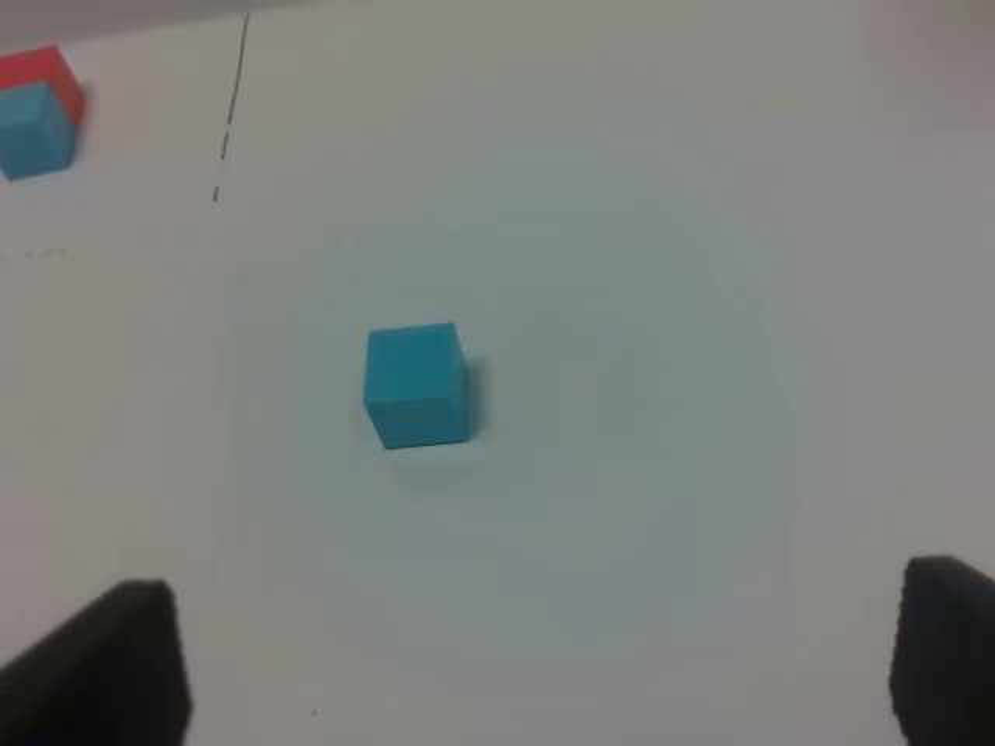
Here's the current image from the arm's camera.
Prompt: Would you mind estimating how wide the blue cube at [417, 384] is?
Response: 50mm.

